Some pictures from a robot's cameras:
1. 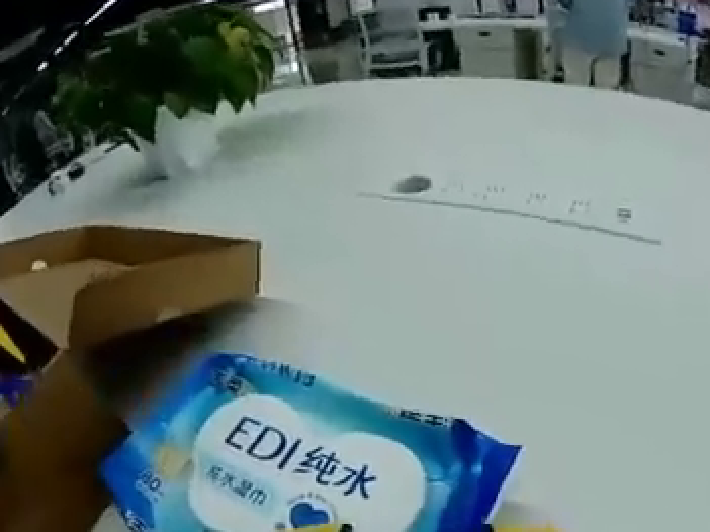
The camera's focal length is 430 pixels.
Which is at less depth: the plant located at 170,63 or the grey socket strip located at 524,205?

the grey socket strip

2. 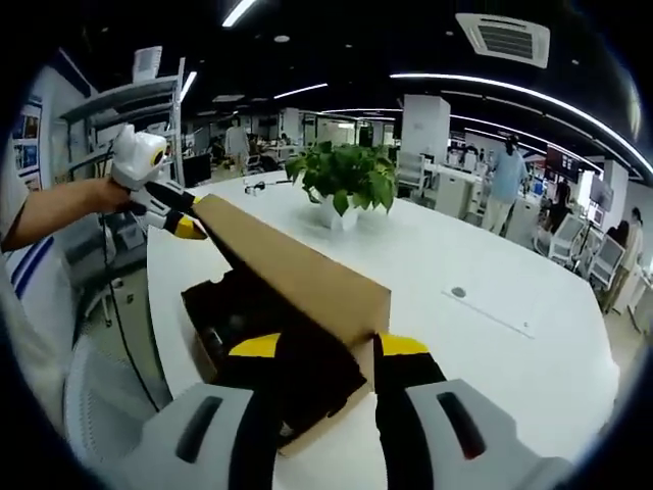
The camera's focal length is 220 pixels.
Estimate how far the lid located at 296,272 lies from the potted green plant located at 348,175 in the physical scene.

53.0 cm

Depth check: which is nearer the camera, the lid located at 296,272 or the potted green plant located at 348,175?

the lid

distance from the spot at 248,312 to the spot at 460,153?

595.3 cm

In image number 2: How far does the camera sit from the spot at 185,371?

24.9 cm

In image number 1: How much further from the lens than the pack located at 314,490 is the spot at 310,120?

61.1 cm

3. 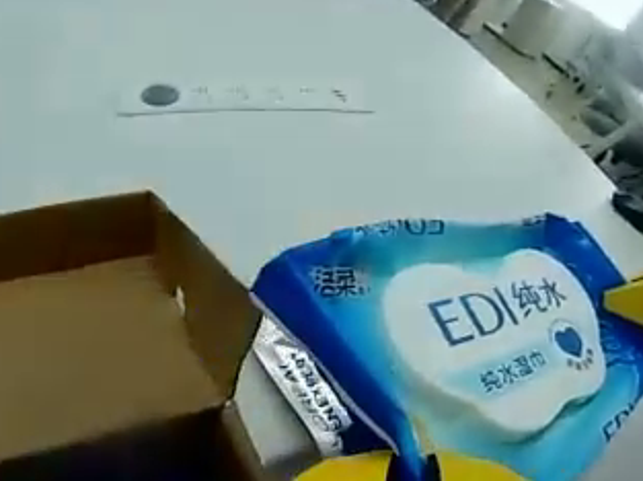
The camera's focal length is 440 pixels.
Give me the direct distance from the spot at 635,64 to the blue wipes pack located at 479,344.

461.7 cm

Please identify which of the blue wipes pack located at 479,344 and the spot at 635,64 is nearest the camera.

the blue wipes pack located at 479,344

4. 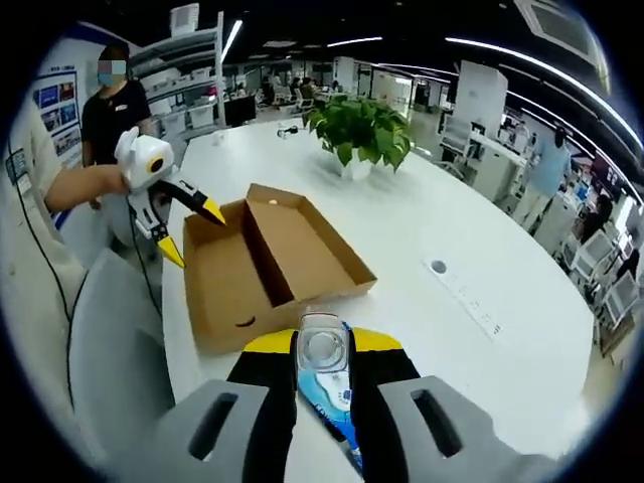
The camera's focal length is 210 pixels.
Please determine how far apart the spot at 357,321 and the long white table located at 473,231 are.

49.1 cm

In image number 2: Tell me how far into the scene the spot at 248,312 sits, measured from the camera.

35.1 cm

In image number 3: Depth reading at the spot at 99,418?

13.0 cm

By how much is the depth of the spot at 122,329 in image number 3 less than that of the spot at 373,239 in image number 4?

32.0 cm

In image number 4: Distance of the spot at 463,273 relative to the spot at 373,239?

24.4 cm

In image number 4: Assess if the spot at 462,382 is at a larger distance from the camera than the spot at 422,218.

no

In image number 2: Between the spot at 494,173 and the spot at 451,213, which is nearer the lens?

the spot at 494,173

